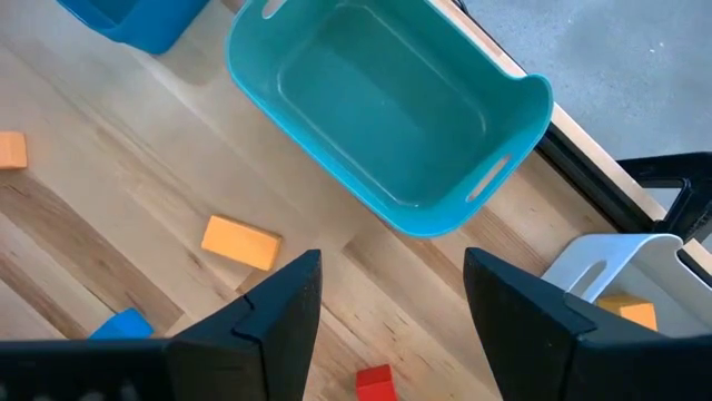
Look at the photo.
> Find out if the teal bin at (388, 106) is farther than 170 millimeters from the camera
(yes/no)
yes
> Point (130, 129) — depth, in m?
roughly 0.317 meters
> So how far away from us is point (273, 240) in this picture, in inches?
roughly 12.1 inches
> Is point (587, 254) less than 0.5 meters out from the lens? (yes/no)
yes
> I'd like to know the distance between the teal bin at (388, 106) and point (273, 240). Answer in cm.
roughly 15.4 centimeters
